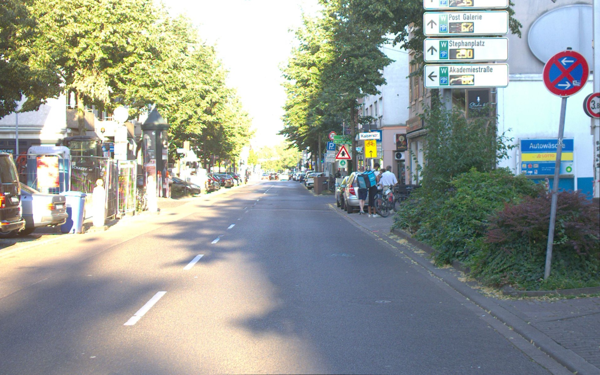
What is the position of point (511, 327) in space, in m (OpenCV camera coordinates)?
(2.09, 1.40, 10.47)

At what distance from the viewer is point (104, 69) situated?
40.4m

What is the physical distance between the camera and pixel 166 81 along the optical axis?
4086cm

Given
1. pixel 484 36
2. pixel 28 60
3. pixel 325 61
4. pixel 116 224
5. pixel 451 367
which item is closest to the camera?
pixel 451 367

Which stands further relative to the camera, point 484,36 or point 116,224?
point 116,224

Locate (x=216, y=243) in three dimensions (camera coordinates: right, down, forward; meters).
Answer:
(-1.70, 1.23, 22.30)

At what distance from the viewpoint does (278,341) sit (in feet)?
31.1

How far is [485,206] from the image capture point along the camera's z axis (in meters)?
16.6

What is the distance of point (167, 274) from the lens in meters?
15.6

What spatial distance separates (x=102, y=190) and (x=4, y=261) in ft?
50.8

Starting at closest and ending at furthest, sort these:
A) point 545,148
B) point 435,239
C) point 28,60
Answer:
point 435,239, point 28,60, point 545,148

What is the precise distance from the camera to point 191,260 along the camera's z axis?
58.8ft

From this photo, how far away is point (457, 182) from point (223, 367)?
1269 centimetres

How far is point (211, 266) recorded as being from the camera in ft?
55.1

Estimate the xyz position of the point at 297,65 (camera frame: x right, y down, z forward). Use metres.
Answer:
(0.00, -5.82, 52.96)

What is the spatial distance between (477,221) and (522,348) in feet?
23.9

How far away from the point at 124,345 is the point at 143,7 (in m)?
32.2

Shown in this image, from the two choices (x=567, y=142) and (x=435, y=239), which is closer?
(x=435, y=239)

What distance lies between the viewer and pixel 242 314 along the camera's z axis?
1121cm

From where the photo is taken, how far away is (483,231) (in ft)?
53.5

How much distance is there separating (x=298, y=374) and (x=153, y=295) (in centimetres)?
507

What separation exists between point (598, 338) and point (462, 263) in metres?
6.97
